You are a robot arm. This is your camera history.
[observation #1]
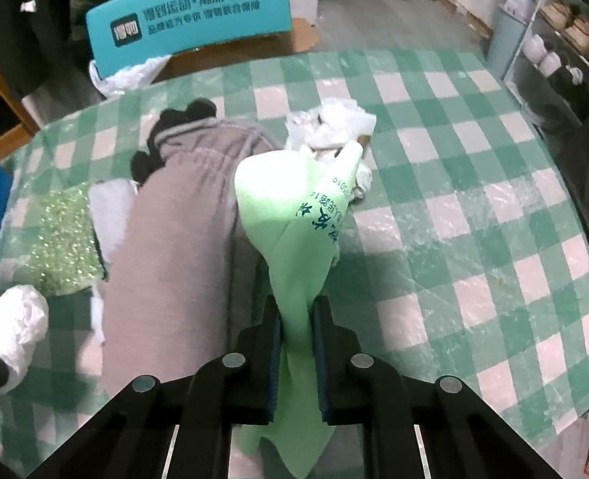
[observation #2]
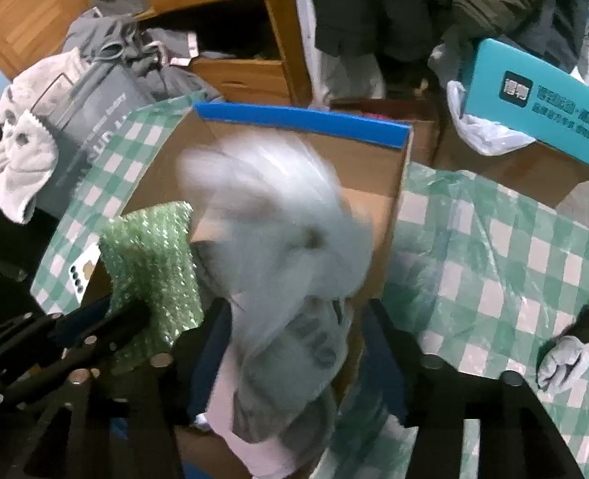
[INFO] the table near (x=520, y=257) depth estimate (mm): 244
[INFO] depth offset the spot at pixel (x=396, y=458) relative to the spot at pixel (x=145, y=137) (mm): -239
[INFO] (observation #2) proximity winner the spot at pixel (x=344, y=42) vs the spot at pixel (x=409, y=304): spot at pixel (x=409, y=304)
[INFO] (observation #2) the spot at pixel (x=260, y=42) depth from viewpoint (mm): 822
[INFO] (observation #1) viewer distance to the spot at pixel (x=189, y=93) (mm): 251
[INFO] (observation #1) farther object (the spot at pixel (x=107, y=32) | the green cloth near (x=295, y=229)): spot at pixel (x=107, y=32)
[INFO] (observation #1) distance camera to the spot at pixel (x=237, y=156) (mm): 175
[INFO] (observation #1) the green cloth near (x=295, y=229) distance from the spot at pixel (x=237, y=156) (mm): 89
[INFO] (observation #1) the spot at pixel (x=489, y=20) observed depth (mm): 897
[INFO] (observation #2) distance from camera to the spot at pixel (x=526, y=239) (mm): 245
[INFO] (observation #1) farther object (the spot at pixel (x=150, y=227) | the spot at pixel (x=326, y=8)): spot at pixel (x=326, y=8)
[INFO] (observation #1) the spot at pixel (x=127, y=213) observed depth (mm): 174
